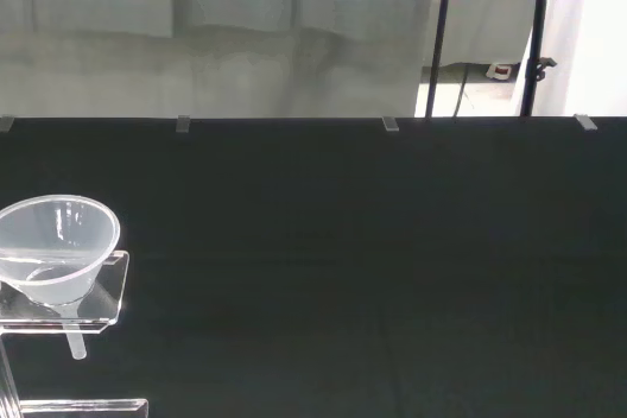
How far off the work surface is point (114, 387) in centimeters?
0.0 cm
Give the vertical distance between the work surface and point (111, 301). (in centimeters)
17.6 cm
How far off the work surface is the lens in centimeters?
49.1 cm
